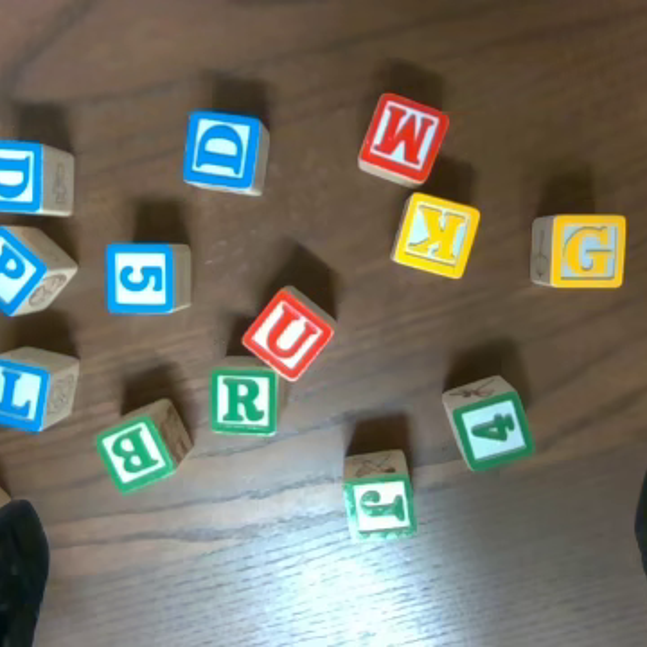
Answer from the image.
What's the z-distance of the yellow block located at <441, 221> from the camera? 0.245 m
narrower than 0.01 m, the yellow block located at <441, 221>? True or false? false
